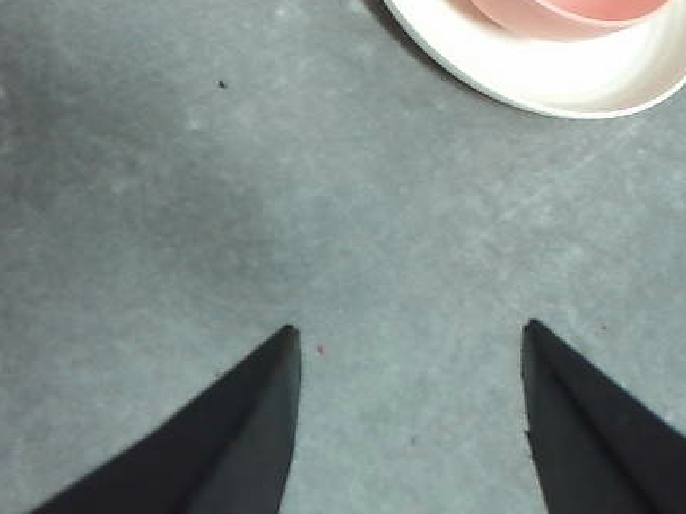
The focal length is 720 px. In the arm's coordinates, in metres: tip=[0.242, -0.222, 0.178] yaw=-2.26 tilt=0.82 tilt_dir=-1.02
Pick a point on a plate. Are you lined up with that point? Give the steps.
Plate: at (530, 73)
Where the gripper would land if lowered straight down: (277, 420)
Error right in the picture ≈ 0.107 m
Error up in the picture ≈ 0.157 m
Picture right, in the arm's axes = (cos(yaw), sin(yaw)) = (cos(-2.26), sin(-2.26)) = (-0.636, -0.772)
Picture up, in the arm's axes = (-sin(yaw), cos(yaw)) = (0.772, -0.636)
Move = error right * picture right + error up * picture up = 0.107 * (-0.636, -0.772) + 0.157 * (0.772, -0.636) = (0.053, -0.182) m
Target = tip + move = (0.242, -0.222) + (0.053, -0.182) = (0.295, -0.404) m
Distance to move = sqrt(0.053^2 + (-0.182)^2) = 0.190 m
Lined up (within 0.02 m)? 0.190 >= 0.02, so no
